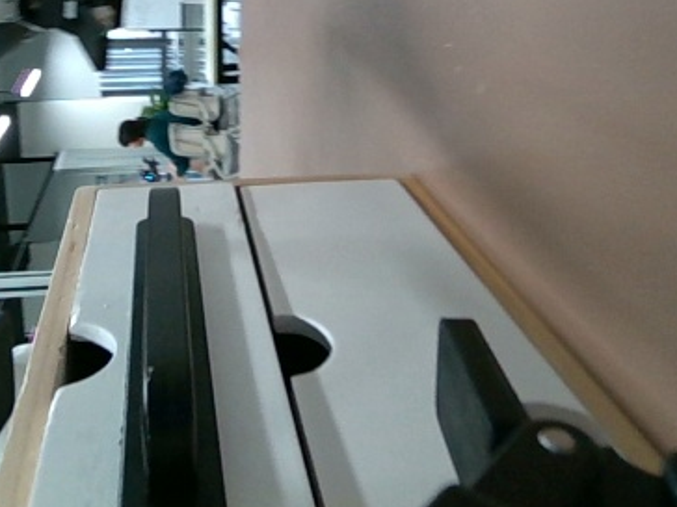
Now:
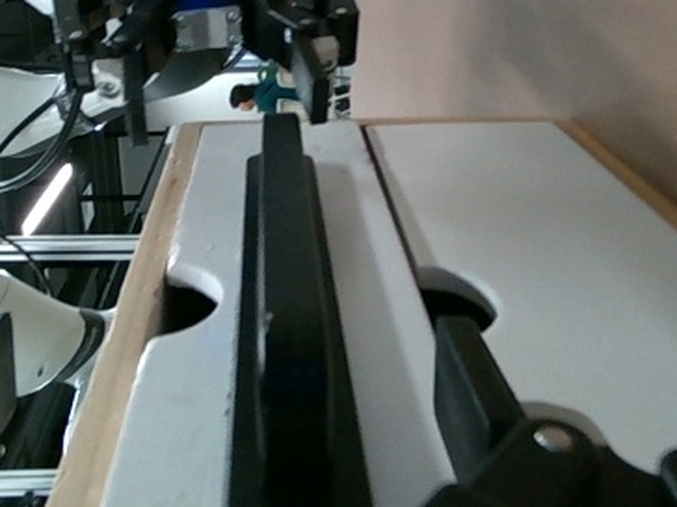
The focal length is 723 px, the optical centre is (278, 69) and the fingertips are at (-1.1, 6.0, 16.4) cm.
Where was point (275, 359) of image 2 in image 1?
[155, 400]
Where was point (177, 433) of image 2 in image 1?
[82, 461]
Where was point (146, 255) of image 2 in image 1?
[51, 316]
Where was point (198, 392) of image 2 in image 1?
[97, 429]
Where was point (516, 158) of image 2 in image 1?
[363, 214]
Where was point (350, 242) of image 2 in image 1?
[220, 296]
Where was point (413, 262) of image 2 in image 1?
[271, 312]
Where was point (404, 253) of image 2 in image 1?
[264, 304]
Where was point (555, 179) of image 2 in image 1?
[392, 232]
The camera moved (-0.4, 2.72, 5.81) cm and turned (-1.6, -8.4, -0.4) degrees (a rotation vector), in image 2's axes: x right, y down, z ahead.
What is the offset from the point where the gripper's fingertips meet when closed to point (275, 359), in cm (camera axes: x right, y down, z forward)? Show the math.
Same point in image 1: (155, 400)
Lens distortion: small
Corrected for the turn = (155, 400) rotated by (1.6, 8.4, 0.4) degrees = (261, 371)
Parallax in x = 261 - 275 = -14 px
Pixels from centre = 261 - 278 = -17 px
Depth = (focal length * move right - pixels from centre * move ahead) / parallax = (723 * (-0.4) - (-17) * 5.81) / (-14) = (-289.2 - (-98.77)) / (-14) = -190.43 / (-14) = 13.6 cm
Right of the camera = (x - centre x) * depth / focal length = (275 - 278) * 13.6 / 723 = -0.1 cm
Down from the camera = (y - centre y) * depth / focal length = (359 - 69) * 13.6 / 723 = 5.5 cm
Offset = (right, down, depth) - fingertips = (-0.1, 5.5, 13.6) - (-1.1, 6.0, 16.4) = (1.0, -0.5, -2.8) cm
Is that point where the fingertips would close? maybe
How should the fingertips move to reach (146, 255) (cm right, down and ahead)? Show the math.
Same point in image 1: (51, 316)
Lens distortion: small
Corrected for the turn = (51, 316) rotated by (1.6, 8.4, 0.4) degrees = (163, 285)
Parallax in y = 285 - 255 = 30 px
Pixels from centre = 285 - 69 = 216 px
Depth = (focal length * move down - pixels from centre * move ahead) / parallax = (723 * 2.72 - 216 * 5.81) / 30 = (1966.56 - 1254.96) / 30 = 711.6 / 30 = 23.7 cm
Right of the camera = (x - centre x) * depth / focal length = (146 - 278) * 23.7 / 723 = -4.3 cm
Down from the camera = (y - centre y) * depth / focal length = (255 - 69) * 23.7 / 723 = 6.1 cm
Offset = (right, down, depth) - fingertips = (-4.3, 6.1, 23.7) - (-1.1, 6.0, 16.4) = (-3.2, 0.1, 7.3) cm
Is that point where the fingertips would close? no
